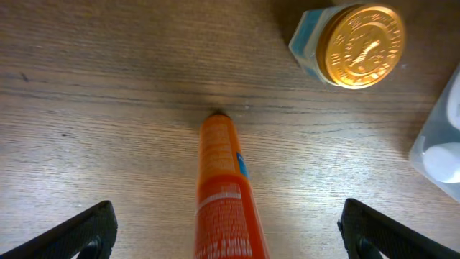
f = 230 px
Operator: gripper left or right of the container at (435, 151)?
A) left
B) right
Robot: A)
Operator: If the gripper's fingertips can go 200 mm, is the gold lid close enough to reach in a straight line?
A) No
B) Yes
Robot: B)
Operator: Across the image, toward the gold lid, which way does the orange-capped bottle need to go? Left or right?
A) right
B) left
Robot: A)
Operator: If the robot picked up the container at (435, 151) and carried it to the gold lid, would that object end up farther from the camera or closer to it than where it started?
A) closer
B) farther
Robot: A)
